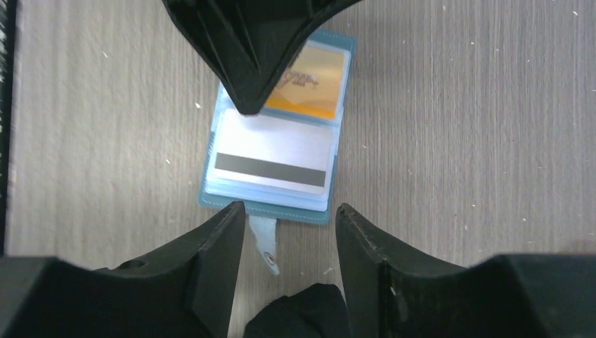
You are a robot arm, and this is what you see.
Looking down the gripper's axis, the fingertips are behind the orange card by 122 mm.
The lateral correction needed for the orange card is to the right.
